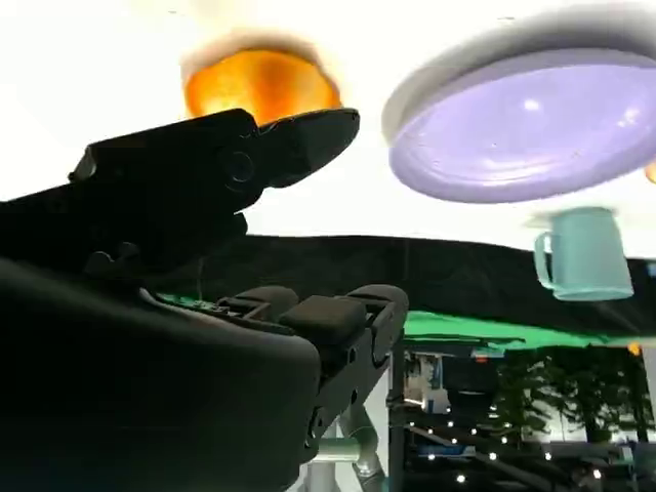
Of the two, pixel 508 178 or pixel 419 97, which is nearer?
pixel 419 97

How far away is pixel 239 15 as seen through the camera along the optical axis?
0.707 ft

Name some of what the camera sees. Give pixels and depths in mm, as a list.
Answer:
- plate (533,127): 309 mm
- mug (581,253): 448 mm

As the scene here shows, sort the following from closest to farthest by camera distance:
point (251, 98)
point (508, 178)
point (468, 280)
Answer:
1. point (251, 98)
2. point (508, 178)
3. point (468, 280)

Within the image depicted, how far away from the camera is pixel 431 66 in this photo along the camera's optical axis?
0.247m

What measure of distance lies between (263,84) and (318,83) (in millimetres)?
35

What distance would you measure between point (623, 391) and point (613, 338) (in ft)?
11.533

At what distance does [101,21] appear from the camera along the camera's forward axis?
22.3 cm

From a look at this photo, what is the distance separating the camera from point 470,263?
93.2 cm

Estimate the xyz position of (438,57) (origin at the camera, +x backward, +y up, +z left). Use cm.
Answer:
(-24.0, 11.5, -6.6)

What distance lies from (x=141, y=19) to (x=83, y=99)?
0.105 m

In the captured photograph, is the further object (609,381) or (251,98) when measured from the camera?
(609,381)

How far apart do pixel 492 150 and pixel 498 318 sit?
0.674 meters

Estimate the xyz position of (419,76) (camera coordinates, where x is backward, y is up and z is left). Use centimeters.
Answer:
(-25.6, 11.1, -5.8)

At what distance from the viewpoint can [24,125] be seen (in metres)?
0.324

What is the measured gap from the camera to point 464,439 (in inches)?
177.30

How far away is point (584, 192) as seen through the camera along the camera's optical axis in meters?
0.418

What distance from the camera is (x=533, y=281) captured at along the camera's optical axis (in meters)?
0.940
